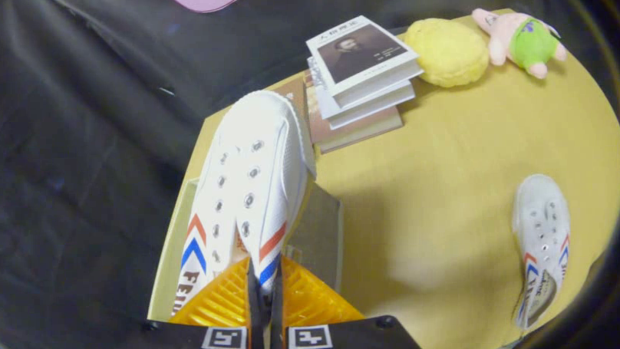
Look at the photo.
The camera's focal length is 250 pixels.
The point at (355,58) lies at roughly 16.5 inches from the camera.
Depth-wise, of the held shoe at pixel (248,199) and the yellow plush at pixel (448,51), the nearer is the held shoe.
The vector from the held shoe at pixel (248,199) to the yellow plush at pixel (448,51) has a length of 17.1 inches.
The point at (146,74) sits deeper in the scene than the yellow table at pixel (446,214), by 17.8 inches.
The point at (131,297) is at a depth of 24.1 inches.
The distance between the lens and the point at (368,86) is 15.2 inches.
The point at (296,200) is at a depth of 5.5 inches.
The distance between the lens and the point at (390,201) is 15.1 inches.
